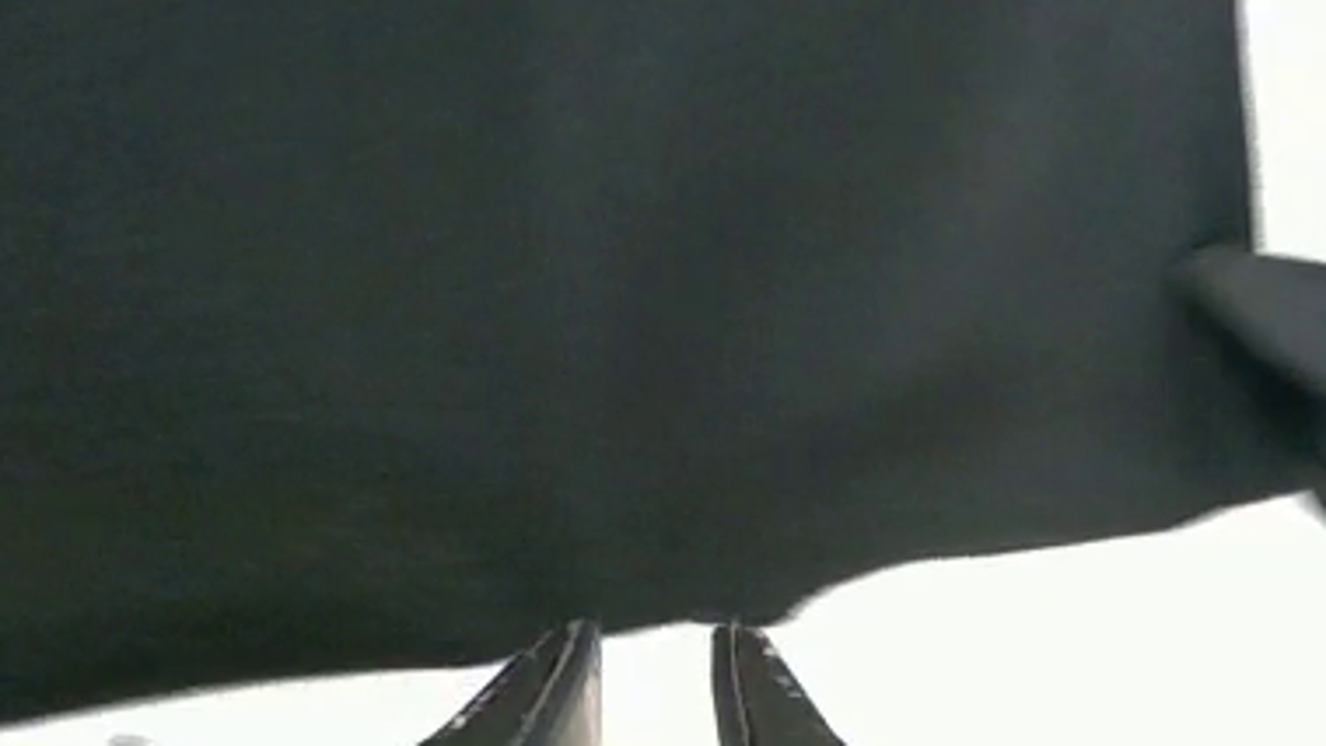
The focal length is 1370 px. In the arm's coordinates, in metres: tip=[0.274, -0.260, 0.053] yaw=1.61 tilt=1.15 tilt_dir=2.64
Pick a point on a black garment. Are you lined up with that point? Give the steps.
Black garment: pixel (285, 155)
Going straight down, the gripper lands at: (429, 641)
Gap right in the picture: about -0.020 m
Gap up in the picture: about 0.059 m
Picture right, in the arm's axes = (cos(yaw), sin(yaw)) = (cos(1.61), sin(1.61)) = (-0.039, 0.999)
Picture up, in the arm's axes = (-sin(yaw), cos(yaw)) = (-0.999, -0.039)
Move = gap right * picture right + gap up * picture up = -0.020 * (-0.039, 0.999) + 0.059 * (-0.999, -0.039) = (-0.058, -0.022) m
Target = tip + move = (0.274, -0.260) + (-0.058, -0.022) = (0.216, -0.282) m
Length of the move = sqrt((-0.058)^2 + (-0.022)^2) = 0.062 m
Lined up (within 0.02 m)? 0.062 >= 0.02, so no
